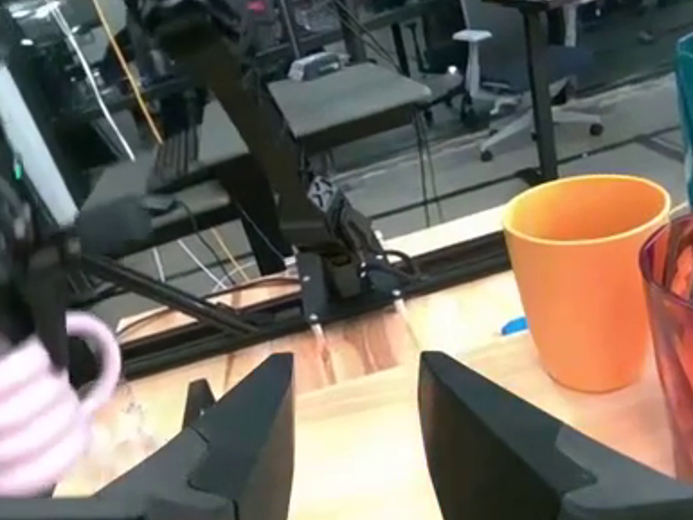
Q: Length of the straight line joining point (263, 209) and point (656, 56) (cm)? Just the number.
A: 356.5
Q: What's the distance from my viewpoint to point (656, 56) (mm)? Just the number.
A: 3775
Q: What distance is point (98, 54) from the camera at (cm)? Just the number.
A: 328.7
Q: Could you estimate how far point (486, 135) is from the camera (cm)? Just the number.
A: 364.6
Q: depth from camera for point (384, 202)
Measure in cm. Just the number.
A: 322.9
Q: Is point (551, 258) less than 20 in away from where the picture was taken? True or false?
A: true
